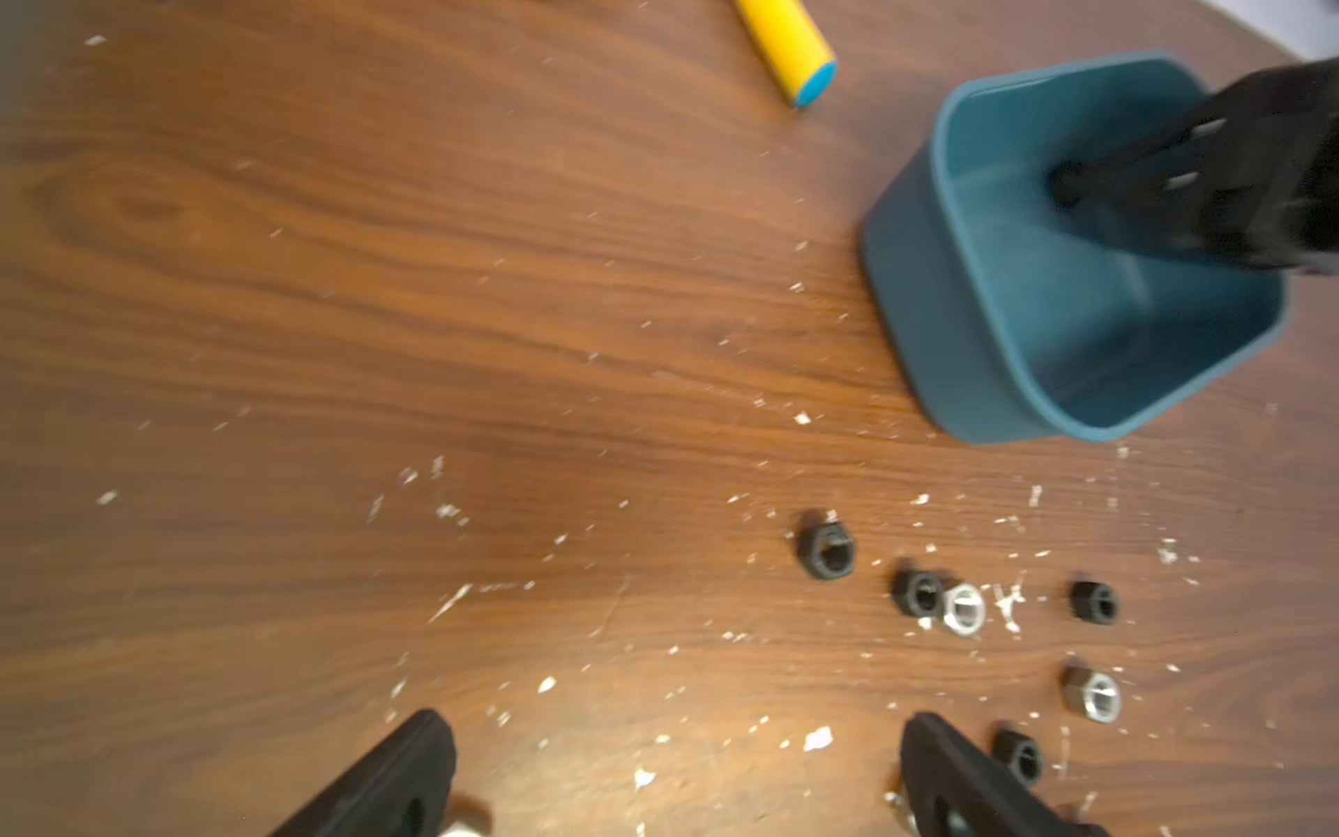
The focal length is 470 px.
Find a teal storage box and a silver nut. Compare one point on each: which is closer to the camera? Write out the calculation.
Teal storage box: at (1053, 335), depth ≈ 30.2 cm
Silver nut: at (1090, 687), depth ≈ 25.3 cm
Comparison: 25.3 < 30.2
Closer to the camera: silver nut
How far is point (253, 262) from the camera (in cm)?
17.8
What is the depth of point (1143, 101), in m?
0.288
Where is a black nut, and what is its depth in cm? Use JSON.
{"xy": [825, 542], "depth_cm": 22.8}
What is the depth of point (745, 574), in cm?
21.7
